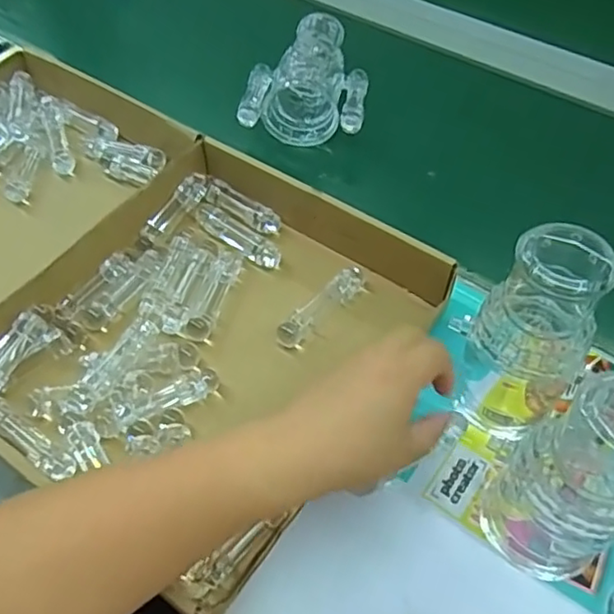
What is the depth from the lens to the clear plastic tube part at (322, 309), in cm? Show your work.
Edges: (279, 344), (361, 271)
True span across the view: about 9.2 cm
Span in the image = sqrt((361 - 279)^2 + (344 - 271)^2) = 110 px
Focal length: about 620 px
Depth = focal length * true span / span in the image = 620 * 9.2 / 110 = 51.9 cm
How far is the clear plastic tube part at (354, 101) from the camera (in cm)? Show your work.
Edges: (358, 68), (350, 134)
True span across the view: about 7.1 cm
Span in the image = sqrt((358 - 350)^2 + (134 - 68)^2) = 66 px
Depth = focal length * true span / span in the image = 620 * 7.1 / 66 = 66.7 cm
